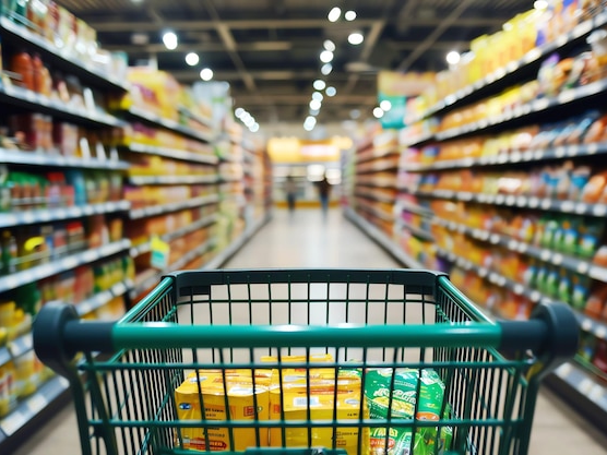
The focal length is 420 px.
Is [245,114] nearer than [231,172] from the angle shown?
No

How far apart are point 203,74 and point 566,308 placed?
484 inches

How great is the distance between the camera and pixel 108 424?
0.70 metres

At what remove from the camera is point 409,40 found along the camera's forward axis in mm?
9111

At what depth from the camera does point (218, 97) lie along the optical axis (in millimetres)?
8012

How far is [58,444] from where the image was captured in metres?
1.99

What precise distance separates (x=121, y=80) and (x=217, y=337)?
9.88 ft

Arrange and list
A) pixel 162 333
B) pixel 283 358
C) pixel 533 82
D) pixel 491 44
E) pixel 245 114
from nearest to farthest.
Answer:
pixel 162 333
pixel 283 358
pixel 533 82
pixel 491 44
pixel 245 114

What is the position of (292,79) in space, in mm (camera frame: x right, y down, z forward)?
(-348, -4504, 12634)

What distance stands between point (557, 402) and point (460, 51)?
9126 mm

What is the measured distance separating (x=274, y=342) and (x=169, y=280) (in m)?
0.57

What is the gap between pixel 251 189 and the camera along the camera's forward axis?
1182 cm

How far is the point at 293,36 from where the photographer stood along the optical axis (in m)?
9.10

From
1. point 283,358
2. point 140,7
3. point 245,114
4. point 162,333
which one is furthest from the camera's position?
point 245,114

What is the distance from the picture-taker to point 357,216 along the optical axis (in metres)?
13.1

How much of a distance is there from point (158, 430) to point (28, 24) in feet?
7.03

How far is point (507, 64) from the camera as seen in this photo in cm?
314

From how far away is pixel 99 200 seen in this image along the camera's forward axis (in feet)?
9.78

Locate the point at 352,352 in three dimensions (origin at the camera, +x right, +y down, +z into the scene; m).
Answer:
(0.19, 0.48, 1.59)

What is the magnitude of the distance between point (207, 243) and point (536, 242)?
4417mm

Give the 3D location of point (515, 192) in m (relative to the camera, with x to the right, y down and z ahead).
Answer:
(1.60, -0.26, 3.13)

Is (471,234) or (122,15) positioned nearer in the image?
(471,234)
